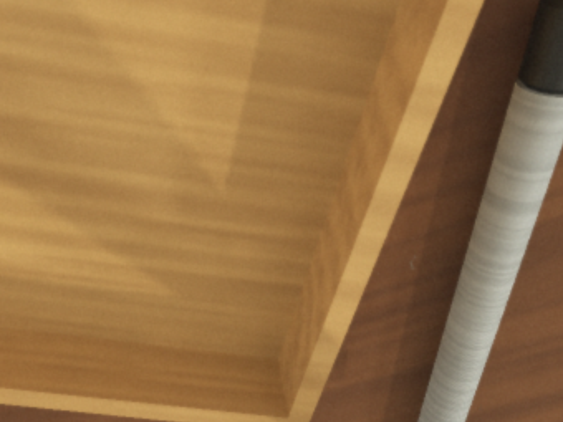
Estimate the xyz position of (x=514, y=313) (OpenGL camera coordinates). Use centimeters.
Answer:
(4.4, -2.0, -12.8)

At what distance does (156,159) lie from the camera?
97 millimetres

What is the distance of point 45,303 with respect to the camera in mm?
109

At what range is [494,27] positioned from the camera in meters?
0.096

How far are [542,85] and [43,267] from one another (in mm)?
82

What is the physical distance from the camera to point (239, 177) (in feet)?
0.330

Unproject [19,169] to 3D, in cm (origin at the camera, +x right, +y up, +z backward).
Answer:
(-4.1, 0.7, -9.4)

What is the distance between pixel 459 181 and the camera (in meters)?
0.110

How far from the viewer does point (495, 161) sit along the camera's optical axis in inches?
4.09

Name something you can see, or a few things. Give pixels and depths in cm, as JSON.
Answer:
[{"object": "pen", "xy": [509, 211], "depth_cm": 10.4}]

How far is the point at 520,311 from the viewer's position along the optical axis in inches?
5.04

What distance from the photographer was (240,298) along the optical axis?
0.374 ft
